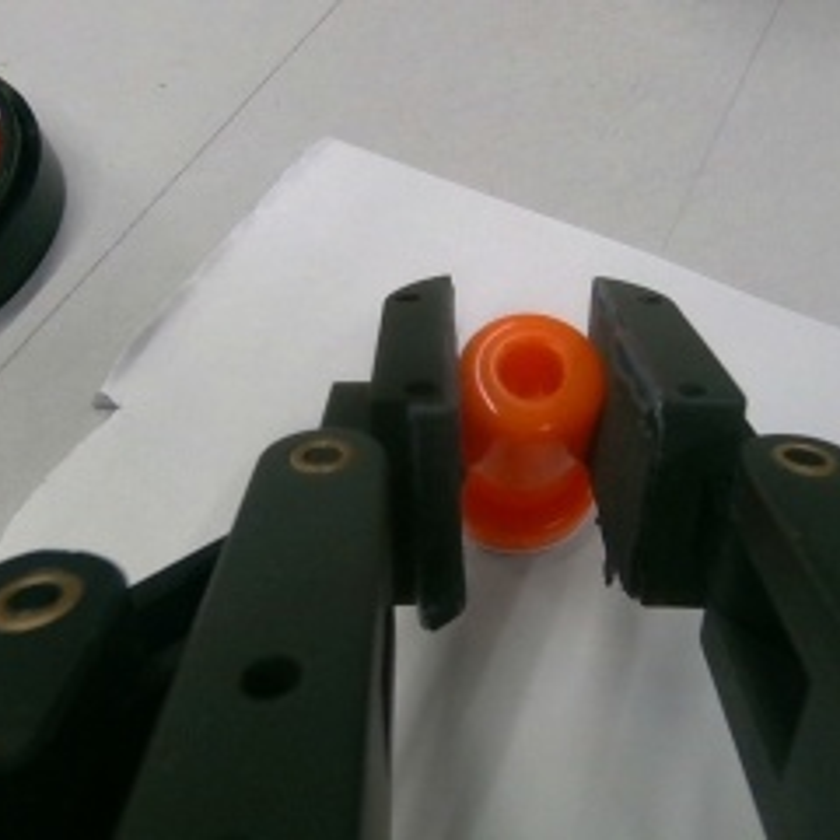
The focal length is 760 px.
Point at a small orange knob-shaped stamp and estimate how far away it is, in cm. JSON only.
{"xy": [526, 362], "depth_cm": 10.1}
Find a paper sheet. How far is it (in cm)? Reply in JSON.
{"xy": [565, 743], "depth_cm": 9.8}
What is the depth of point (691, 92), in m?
0.161
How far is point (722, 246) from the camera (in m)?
0.140
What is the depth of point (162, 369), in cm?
12.5
